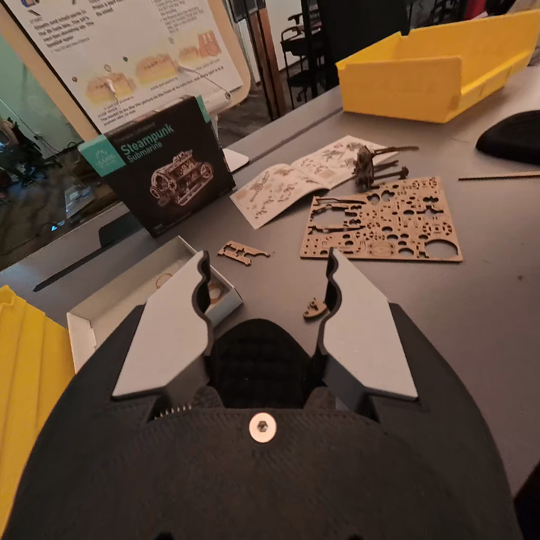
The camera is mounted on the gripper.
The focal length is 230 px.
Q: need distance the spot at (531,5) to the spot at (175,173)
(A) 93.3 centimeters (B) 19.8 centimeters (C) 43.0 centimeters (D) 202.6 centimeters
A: A
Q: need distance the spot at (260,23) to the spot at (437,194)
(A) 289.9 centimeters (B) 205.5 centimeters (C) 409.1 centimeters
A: A
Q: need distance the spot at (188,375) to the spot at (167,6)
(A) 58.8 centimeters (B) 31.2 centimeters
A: A
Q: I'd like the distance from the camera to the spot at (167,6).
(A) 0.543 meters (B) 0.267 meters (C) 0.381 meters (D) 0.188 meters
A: C
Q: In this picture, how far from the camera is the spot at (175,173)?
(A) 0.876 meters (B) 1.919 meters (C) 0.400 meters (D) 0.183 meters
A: C
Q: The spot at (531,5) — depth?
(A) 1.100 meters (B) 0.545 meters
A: B
